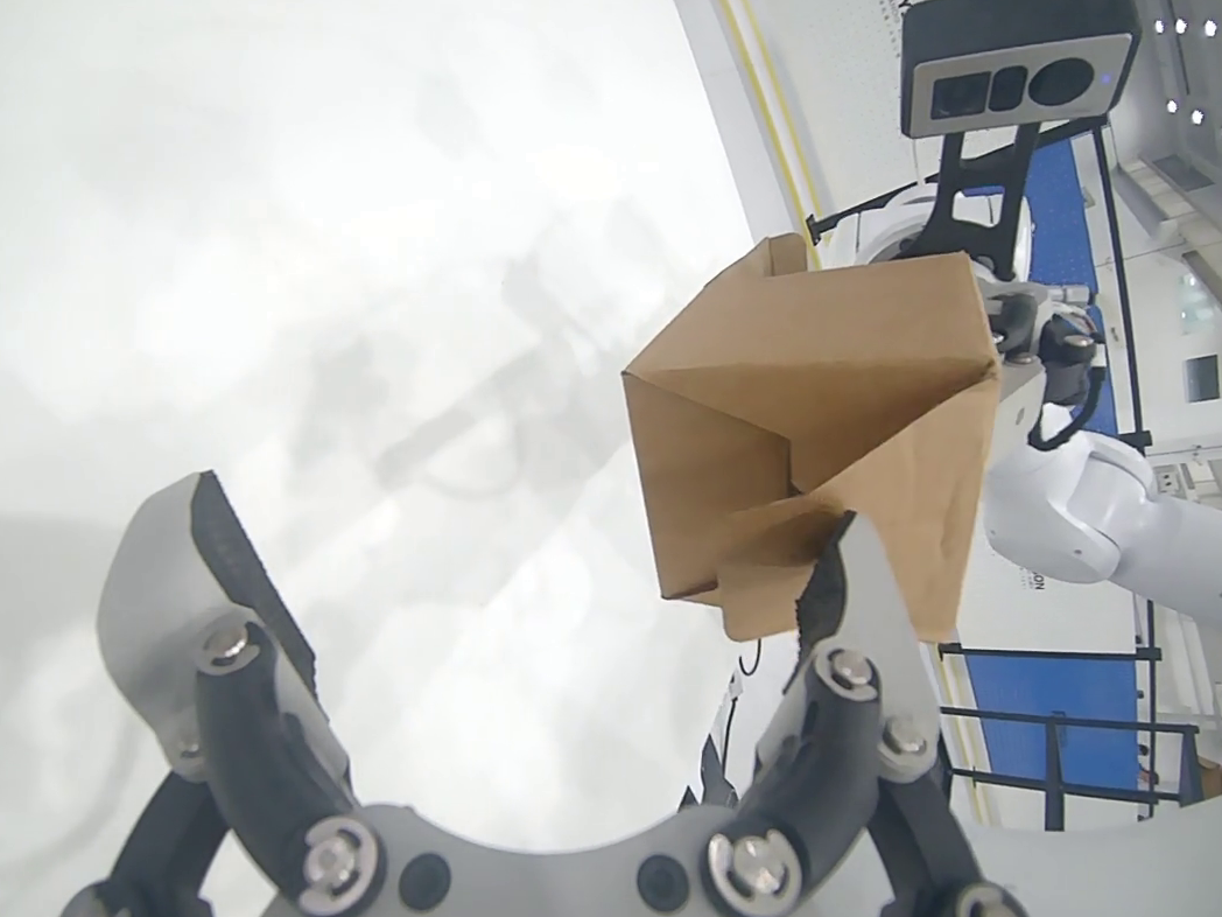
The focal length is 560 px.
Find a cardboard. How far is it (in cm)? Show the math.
Pixel: (799, 396)
Opposite edges: (632, 436), (990, 438)
Span in pixels = sqrt((990 - 632)^2 + (438 - 436)^2) = 358 px
True span ≈ 8.2 cm
Depth = focal length * true span / span in pixels = 560 * 8.2 / 358 = 12.8 cm
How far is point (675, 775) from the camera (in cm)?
43.9
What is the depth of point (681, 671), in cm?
45.9
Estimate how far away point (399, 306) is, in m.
0.286
